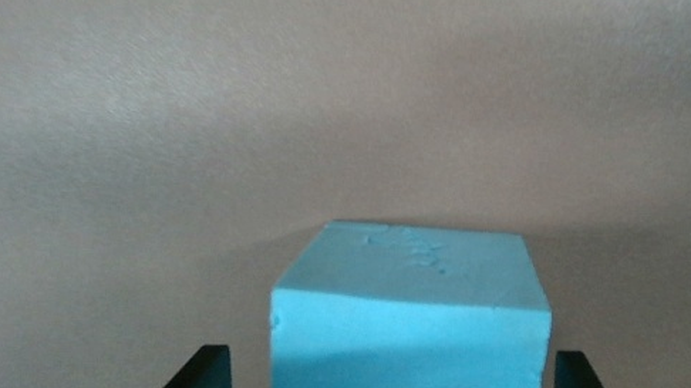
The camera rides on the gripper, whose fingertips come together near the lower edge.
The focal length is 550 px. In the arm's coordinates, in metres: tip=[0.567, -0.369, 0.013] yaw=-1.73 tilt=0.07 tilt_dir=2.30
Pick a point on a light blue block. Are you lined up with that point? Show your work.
Light blue block: pixel (410, 371)
Spot straight below the gripper: (393, 379)
Error right in the image ≈ 0.009 m
Error up in the image ≈ 0.024 m
Image right, in the arm's axes = (cos(yaw), sin(yaw)) = (cos(-1.73), sin(-1.73)) = (-0.159, -0.987)
Image up, in the arm's axes = (-sin(yaw), cos(yaw)) = (0.987, -0.159)
Move = error right × image right + error up × image up = 0.009 × (-0.159, -0.987) + 0.024 × (0.987, -0.159) = (0.022, -0.013) m
New position = tip + move = (0.567, -0.369) + (0.022, -0.013) = (0.589, -0.382) m
Length of the move = √(0.022² + (-0.013)²) = 0.026 m
Lined up (within 0.02 m)? 0.026 ≥ 0.02, so no
